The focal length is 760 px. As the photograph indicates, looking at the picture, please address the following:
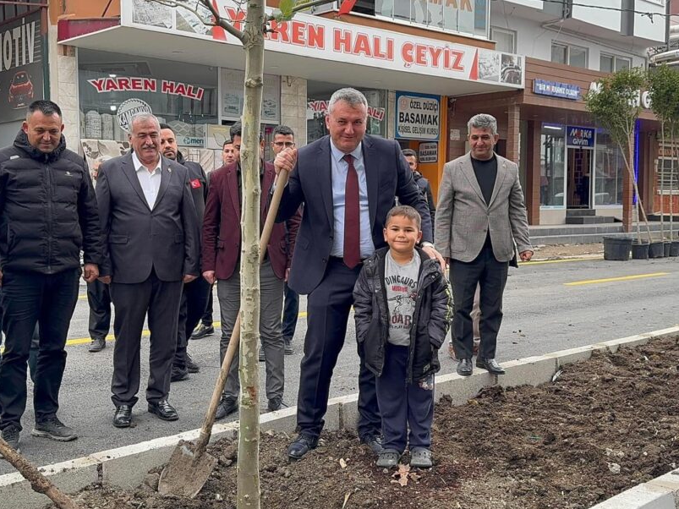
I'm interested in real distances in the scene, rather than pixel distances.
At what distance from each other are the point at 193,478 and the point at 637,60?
105 ft

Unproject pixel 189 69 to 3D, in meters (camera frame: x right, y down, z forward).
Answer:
(-3.41, -4.21, 17.27)

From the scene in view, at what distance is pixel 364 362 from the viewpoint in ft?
14.5

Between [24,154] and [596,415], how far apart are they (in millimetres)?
4088

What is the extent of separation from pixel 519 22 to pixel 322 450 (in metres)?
24.0

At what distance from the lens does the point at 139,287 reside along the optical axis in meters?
5.28

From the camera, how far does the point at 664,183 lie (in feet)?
110

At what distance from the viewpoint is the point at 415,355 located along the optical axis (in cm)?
416

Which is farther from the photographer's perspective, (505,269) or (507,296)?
(507,296)

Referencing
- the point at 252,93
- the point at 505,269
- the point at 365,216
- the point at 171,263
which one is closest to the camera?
the point at 252,93

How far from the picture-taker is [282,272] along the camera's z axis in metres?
5.66

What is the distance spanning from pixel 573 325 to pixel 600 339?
105cm

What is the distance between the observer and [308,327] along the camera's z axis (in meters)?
4.55

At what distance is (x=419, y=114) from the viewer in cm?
2316

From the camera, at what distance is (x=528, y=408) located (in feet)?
17.2

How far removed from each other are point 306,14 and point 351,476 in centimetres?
1414

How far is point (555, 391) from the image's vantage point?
5.67 m

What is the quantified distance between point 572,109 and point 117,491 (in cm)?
2269

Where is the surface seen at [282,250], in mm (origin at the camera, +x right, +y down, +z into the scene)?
(-426, -29, 5721)

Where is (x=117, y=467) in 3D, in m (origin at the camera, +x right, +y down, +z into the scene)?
(-1.11, 1.07, 3.82)

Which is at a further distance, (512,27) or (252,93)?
(512,27)

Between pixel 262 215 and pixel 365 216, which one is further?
pixel 262 215

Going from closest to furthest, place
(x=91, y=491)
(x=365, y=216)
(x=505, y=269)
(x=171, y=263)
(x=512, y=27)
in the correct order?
1. (x=91, y=491)
2. (x=365, y=216)
3. (x=171, y=263)
4. (x=505, y=269)
5. (x=512, y=27)
